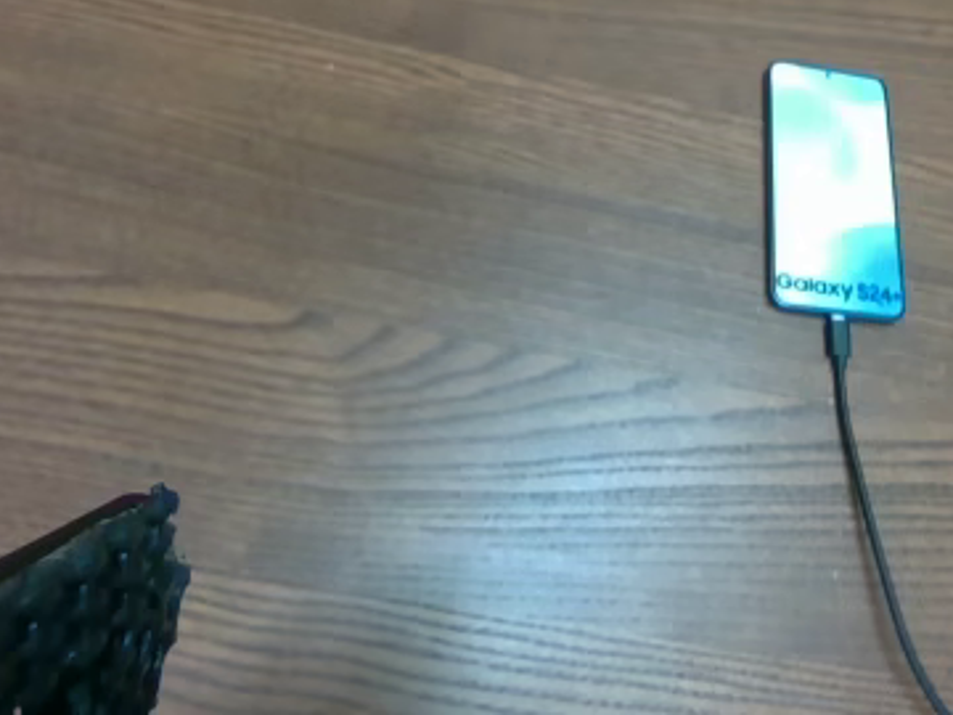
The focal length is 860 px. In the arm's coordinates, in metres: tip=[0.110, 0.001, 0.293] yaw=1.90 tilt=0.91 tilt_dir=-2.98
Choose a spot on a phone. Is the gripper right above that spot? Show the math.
Phone: at (837, 263)
Spot straight below the gripper: (440, 616)
Offset right in the image ≈ 0.200 m
Offset up in the image ≈ 0.178 m
Image right, in the arm's axes = (cos(yaw), sin(yaw)) = (cos(1.90), sin(1.90)) = (-0.323, 0.946)
Image up, in the arm's axes = (-sin(yaw), cos(yaw)) = (-0.946, -0.323)
Move = offset right * image right + offset up * image up = 0.200 * (-0.323, 0.946) + 0.178 * (-0.946, -0.323) = (-0.233, 0.132) m
Goal = tip + move = (0.110, 0.001) + (-0.233, 0.132) = (-0.123, 0.133) m
Length of the move = sqrt((-0.233)^2 + 0.132^2) = 0.268 m
Lined up (within 0.02 m)? 0.268 >= 0.02, so no
